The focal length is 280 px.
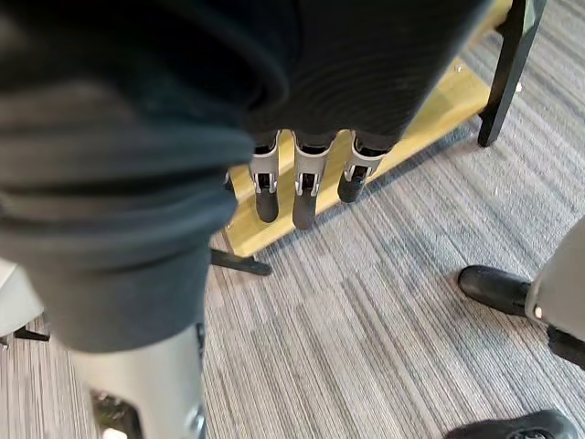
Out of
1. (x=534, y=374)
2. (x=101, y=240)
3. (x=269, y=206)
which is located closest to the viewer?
(x=101, y=240)

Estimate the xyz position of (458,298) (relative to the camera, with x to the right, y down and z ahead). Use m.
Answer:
(0.319, 0.127, 0.508)

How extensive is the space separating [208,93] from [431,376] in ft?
1.972

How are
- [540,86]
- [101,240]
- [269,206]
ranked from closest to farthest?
[101,240] < [269,206] < [540,86]

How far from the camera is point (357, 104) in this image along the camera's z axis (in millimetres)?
68

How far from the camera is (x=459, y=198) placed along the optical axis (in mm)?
545

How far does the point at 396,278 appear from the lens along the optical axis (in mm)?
557

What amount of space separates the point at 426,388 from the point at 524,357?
6.48 inches

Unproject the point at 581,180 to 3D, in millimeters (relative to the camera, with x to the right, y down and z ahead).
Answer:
(516, -84, 471)

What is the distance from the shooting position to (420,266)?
546 millimetres

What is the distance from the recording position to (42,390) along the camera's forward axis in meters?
0.942

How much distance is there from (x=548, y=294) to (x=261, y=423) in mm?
595

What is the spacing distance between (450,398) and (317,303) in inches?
11.14

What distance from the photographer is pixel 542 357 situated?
0.440 meters

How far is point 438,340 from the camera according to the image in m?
0.504

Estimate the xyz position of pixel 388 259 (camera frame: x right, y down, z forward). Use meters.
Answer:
(0.214, 0.062, 0.572)

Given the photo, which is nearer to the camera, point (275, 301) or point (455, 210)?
point (455, 210)

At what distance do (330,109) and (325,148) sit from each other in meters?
0.060

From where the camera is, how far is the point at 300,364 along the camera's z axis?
592 millimetres

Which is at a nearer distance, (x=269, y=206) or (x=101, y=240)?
(x=101, y=240)

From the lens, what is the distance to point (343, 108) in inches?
2.70

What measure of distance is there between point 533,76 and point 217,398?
965 millimetres
